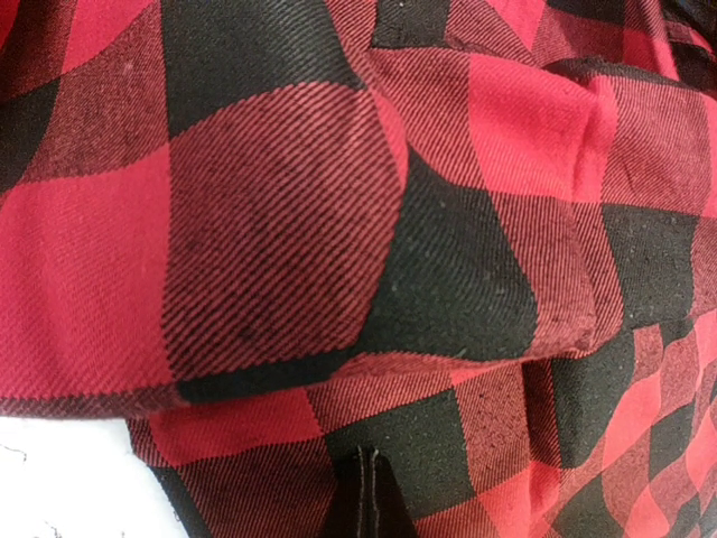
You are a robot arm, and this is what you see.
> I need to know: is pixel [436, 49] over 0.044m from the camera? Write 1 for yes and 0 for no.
1
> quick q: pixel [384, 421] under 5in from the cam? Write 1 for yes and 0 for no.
1
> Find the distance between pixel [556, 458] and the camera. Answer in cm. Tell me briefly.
Along the camera's viewing axis, pixel [556, 458] is 10.0cm out.
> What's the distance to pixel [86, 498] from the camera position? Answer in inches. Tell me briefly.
In this image, the depth of pixel [86, 498] is roughly 2.8in.
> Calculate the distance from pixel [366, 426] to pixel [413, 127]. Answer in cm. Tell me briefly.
From pixel [366, 426] to pixel [413, 127] it is 6.9cm.
